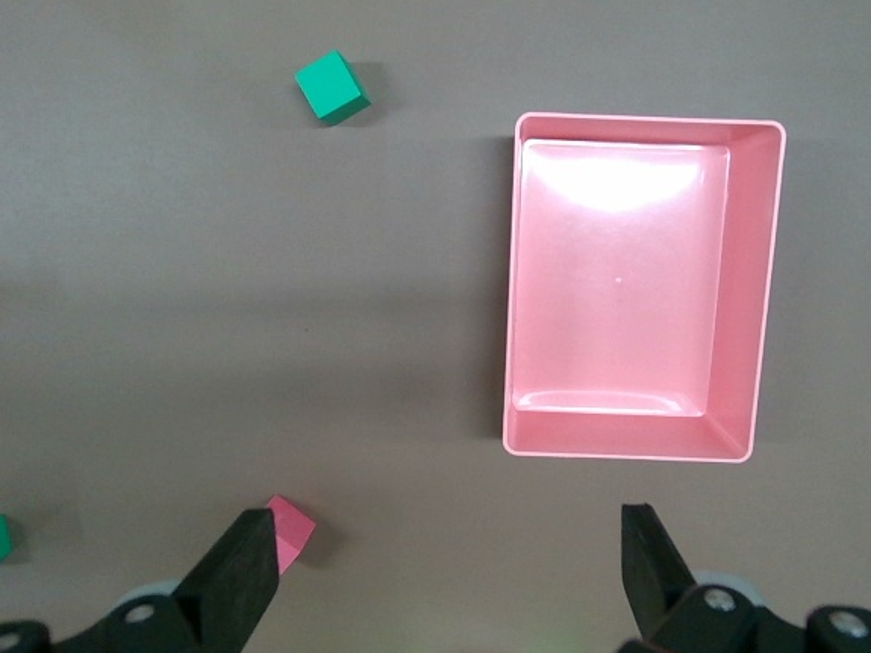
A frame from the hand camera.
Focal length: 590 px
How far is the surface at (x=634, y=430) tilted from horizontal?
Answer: About 84°
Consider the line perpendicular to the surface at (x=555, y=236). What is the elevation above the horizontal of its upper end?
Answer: About 89°
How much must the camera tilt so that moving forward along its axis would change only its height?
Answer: About 14°
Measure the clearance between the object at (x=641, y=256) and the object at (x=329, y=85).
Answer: About 152 mm
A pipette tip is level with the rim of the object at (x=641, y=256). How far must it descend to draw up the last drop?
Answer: About 93 mm
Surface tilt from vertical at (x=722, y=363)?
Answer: About 5°
